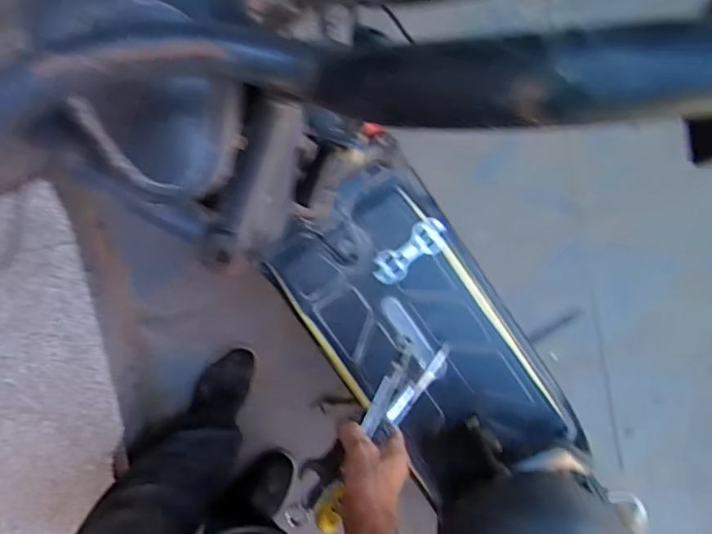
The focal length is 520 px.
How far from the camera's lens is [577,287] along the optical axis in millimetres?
1138

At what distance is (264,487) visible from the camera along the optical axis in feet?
3.436

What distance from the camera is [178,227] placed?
28.7cm

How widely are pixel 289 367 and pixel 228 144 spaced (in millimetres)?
861

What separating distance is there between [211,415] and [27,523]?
347 millimetres

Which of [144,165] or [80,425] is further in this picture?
[80,425]

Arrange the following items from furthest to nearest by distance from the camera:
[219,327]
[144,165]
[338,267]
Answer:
1. [219,327]
2. [338,267]
3. [144,165]

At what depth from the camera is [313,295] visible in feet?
2.642

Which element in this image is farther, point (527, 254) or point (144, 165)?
point (527, 254)

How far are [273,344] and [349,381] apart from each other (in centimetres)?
28.7

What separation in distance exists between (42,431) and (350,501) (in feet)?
2.118

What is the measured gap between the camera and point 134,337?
1.024 m

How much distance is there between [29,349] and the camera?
86.1 centimetres

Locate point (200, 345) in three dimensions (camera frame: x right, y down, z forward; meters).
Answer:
(-0.320, 0.162, 1.065)

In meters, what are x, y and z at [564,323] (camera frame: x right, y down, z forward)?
(0.467, 0.127, 1.159)

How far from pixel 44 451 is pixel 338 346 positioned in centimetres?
54.8

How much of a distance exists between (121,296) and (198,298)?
14.4 centimetres

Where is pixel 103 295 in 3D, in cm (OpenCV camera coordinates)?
(-48.7, 5.6, 99.6)

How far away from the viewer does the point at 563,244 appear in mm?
1210

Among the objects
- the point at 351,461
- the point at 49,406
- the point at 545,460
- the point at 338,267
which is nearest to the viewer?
the point at 351,461

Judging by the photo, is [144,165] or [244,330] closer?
[144,165]

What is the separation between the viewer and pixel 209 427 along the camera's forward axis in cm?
100.4

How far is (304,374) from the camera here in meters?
1.078
